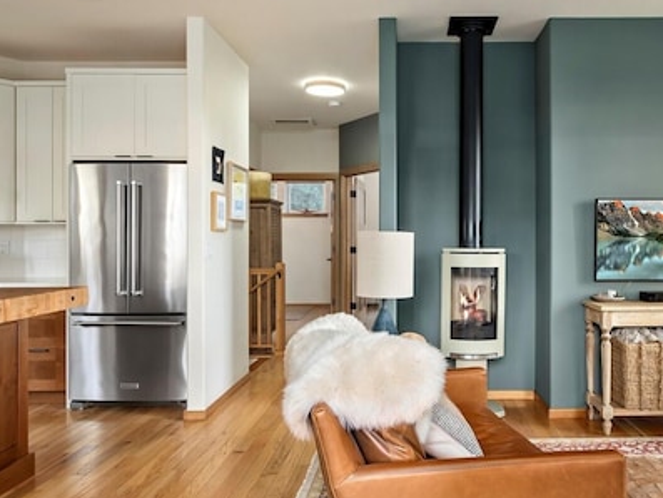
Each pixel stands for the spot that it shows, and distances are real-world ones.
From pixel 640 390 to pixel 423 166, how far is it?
216 cm

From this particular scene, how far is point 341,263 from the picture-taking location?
7.57 meters

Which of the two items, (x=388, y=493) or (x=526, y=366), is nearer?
(x=388, y=493)

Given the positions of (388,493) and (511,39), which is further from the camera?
(511,39)

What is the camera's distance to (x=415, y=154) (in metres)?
4.31

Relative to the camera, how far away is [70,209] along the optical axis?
4.34m

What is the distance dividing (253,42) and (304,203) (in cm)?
561

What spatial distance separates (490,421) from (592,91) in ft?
8.38

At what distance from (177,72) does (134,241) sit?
127 centimetres

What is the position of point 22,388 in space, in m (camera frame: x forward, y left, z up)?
(3.05, 1.53, -0.70)

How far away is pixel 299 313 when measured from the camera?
29.9 feet

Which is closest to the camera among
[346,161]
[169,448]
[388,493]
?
[388,493]

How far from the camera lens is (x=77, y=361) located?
14.3 feet

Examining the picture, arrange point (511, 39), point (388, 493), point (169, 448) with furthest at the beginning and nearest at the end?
point (511, 39) > point (169, 448) > point (388, 493)

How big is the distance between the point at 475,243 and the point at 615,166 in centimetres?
109

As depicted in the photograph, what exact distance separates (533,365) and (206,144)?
289 cm

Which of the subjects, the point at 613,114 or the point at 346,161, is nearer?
the point at 613,114

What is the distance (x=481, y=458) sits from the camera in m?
1.46

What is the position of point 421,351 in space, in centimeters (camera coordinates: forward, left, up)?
(158, -26, -29)

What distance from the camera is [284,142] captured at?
25.3 ft

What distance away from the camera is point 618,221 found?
143 inches

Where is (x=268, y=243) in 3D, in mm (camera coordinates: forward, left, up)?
(6534, 694, 64)

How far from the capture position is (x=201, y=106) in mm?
4030
